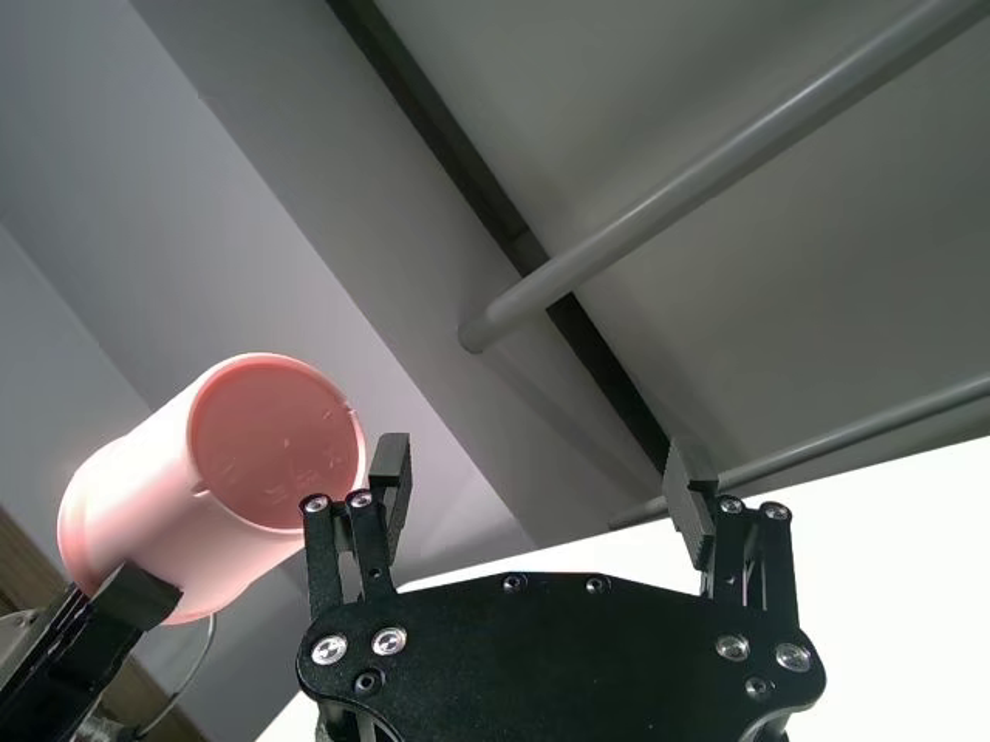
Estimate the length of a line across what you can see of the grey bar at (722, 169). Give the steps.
Physical size ≈ 4.3 cm
Endpoints: (710, 150), (732, 184)
Size in the image = √((732 − 710)² + (184 − 150)²) = 40 px
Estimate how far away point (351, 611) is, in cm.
11.5
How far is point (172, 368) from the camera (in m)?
0.946
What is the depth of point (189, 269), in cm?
83.0
